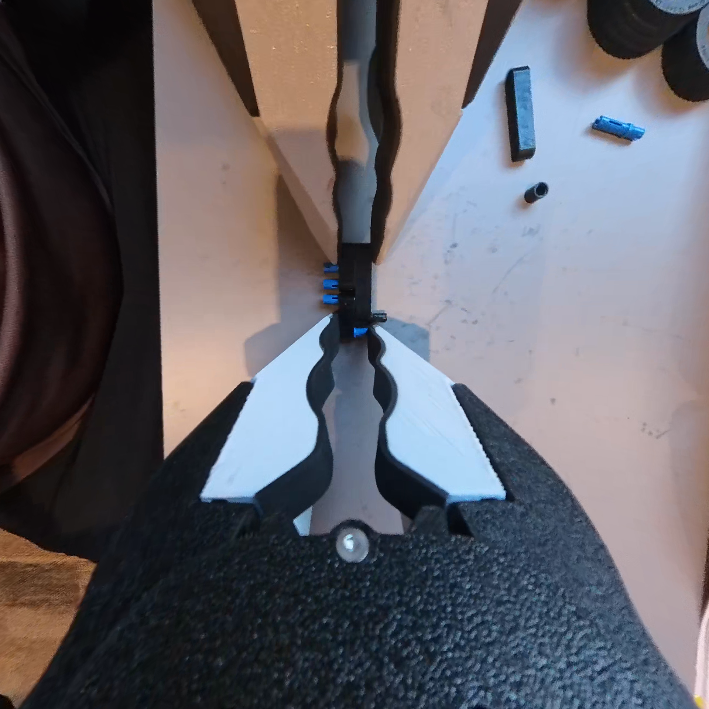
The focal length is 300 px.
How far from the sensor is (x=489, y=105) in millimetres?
145

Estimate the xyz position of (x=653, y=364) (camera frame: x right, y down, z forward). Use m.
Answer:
(0.170, 0.006, 0.169)

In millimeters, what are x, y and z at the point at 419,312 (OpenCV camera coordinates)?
(34, -22, 157)

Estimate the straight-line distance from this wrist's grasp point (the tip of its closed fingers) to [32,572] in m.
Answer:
1.33

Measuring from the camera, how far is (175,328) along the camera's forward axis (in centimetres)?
14.9

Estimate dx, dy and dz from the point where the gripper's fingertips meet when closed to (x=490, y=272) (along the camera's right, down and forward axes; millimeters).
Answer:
(72, -29, 3)

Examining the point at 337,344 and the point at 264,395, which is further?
the point at 337,344

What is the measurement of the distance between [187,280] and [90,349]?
0.13m

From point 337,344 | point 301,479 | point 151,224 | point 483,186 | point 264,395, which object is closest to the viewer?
point 301,479

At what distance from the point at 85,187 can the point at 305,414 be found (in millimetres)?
250

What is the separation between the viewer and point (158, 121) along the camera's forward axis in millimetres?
136

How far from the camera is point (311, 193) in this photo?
108 millimetres

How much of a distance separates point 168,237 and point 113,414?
0.560ft

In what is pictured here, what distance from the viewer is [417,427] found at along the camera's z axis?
80 millimetres

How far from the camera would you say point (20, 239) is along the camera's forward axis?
0.16 m

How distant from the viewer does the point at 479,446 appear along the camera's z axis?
0.07m

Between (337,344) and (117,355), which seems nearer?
(337,344)

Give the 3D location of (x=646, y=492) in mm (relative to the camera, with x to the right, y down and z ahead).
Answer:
(177, 84, 181)

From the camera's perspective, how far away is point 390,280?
15.3 centimetres

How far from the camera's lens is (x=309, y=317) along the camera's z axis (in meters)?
0.15

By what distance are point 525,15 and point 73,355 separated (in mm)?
324

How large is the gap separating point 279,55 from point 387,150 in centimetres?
4.2

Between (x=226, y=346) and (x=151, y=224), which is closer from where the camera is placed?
(x=226, y=346)

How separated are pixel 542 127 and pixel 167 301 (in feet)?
0.67

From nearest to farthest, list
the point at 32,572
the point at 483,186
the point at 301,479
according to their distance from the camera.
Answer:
the point at 301,479
the point at 483,186
the point at 32,572

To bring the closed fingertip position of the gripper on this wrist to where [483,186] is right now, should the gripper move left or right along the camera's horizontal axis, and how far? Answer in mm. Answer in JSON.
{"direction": "right", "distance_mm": 65}

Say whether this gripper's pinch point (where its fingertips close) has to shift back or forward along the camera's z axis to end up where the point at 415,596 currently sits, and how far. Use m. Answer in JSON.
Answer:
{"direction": "back", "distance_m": 0.107}
